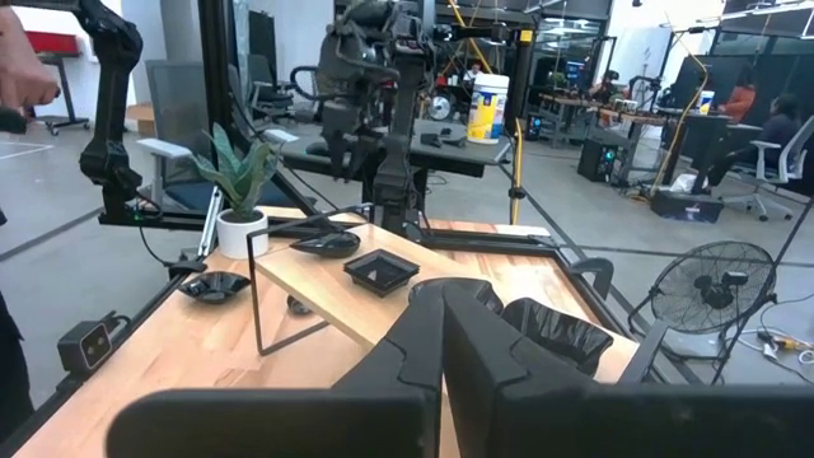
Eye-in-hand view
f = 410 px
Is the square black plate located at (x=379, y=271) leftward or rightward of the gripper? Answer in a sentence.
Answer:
It's left for the square black plate located at (x=379, y=271).
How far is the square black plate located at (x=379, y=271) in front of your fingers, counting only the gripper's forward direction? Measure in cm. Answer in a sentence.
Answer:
That'd be 31.9 cm.
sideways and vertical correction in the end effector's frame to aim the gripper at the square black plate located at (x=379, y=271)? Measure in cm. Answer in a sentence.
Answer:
In the gripper frame, pointing the fingers straight at the square black plate located at (x=379, y=271) calls for a shift of 3.8 cm to the left and 14.7 cm down.
